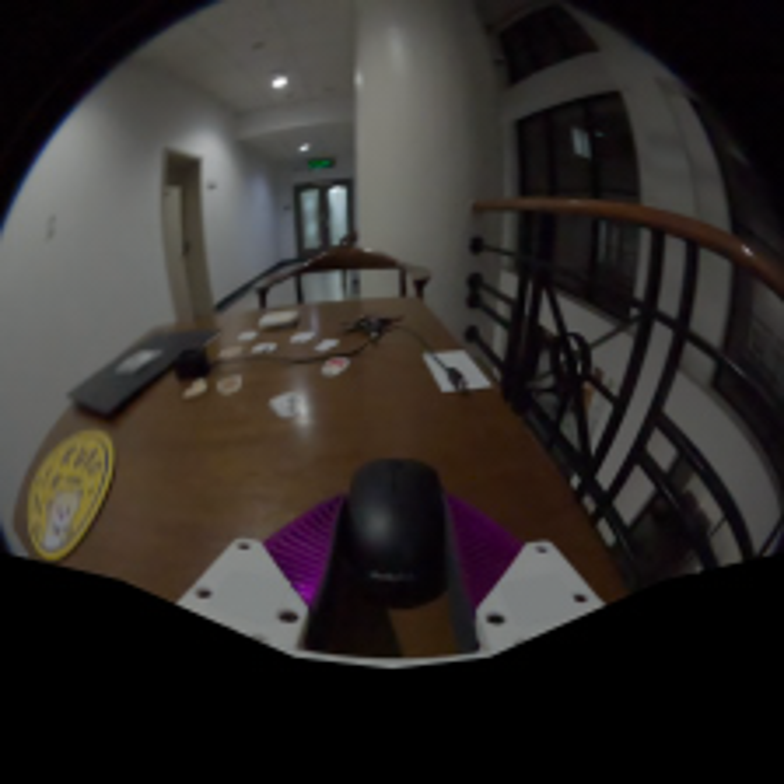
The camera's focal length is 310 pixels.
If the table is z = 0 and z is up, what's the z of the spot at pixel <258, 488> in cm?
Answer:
It's 0.0 cm up.
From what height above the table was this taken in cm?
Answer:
It's 17.5 cm up.
